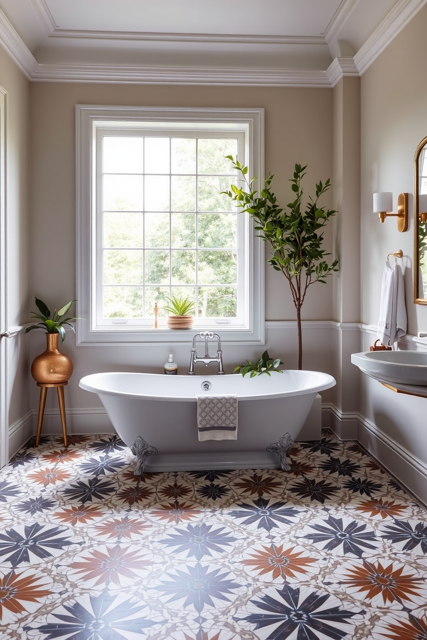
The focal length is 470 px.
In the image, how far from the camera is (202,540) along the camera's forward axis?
7.22ft

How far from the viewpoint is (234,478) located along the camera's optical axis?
114 inches

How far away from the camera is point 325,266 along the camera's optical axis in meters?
3.48

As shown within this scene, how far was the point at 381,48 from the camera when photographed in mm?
3090

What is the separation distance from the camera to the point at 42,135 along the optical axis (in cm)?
361

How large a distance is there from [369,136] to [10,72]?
251 cm

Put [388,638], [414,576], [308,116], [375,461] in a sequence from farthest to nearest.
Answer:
1. [308,116]
2. [375,461]
3. [414,576]
4. [388,638]

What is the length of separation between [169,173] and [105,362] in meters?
1.62

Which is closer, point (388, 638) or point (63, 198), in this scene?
point (388, 638)

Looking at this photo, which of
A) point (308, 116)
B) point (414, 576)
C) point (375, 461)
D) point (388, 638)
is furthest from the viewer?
point (308, 116)

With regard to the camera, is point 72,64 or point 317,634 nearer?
point 317,634

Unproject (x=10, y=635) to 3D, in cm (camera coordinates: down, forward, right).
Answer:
(106, 159, -68)

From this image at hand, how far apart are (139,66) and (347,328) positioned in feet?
8.30

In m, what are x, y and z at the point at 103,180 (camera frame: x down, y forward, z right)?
(-1.13, 3.85, -0.90)

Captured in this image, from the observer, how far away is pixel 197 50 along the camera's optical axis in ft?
11.8

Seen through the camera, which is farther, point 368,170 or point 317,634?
point 368,170

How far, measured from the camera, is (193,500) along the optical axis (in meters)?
2.60

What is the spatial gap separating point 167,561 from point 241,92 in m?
3.30

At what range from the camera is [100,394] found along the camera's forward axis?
2904 millimetres

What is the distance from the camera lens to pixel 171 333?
3.73 meters

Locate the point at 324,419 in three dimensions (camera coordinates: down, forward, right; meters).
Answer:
(0.82, 3.87, 0.91)

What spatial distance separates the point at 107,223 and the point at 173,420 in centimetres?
183

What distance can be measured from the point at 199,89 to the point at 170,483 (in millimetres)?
2900
